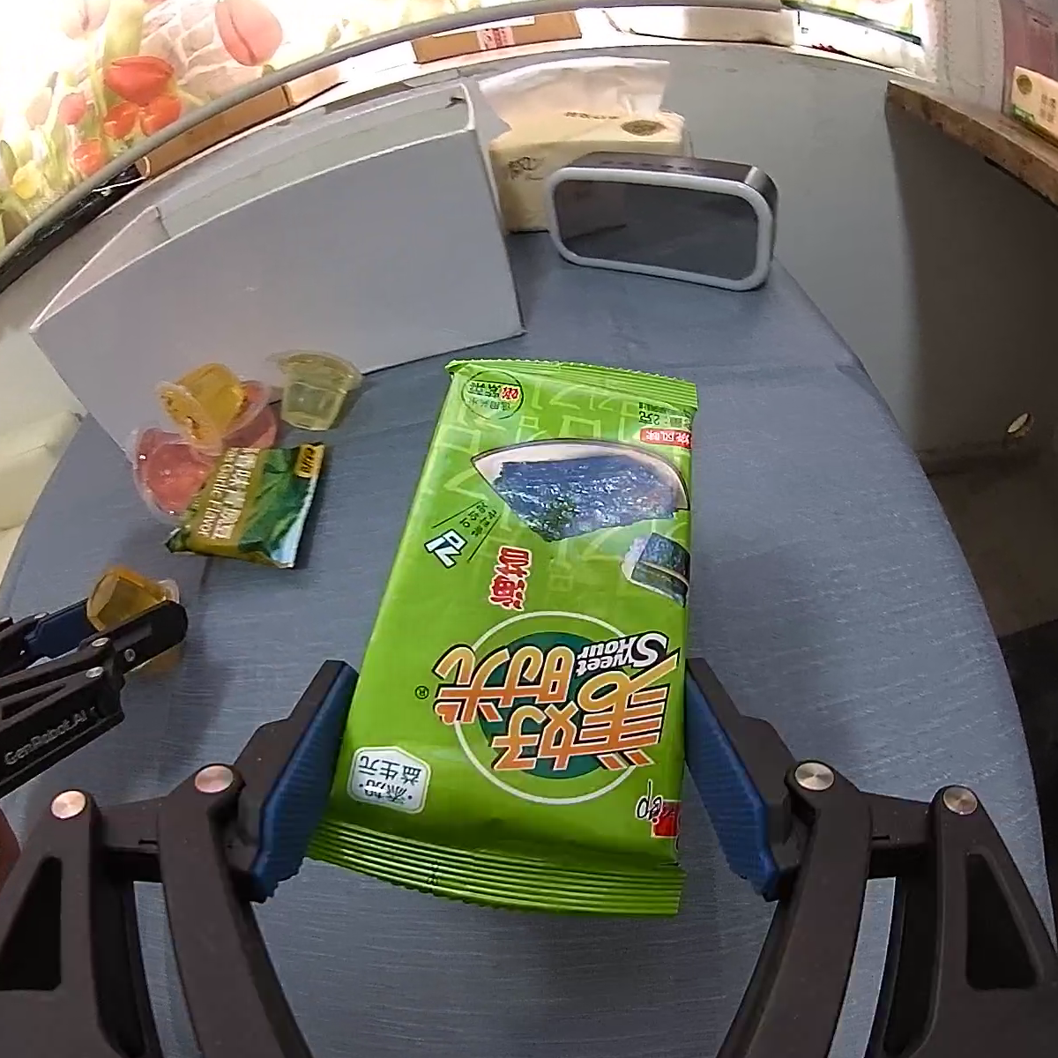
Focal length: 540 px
Question: Is the green packet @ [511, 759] thinner than 30 mm across? (Y/N)
Answer: N

Question: Camera stays still; the yellowish jelly cup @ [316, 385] moves. Right or left to be horizontally centred?
Answer: right

Question: Tell me the move, in the camera's own directions (left/right, up/down, forward/back), that brings the green packet @ [511, 759] to where the yellowish jelly cup @ [316, 385] is.
Answer: 98 mm to the left; 116 mm up; 160 mm forward

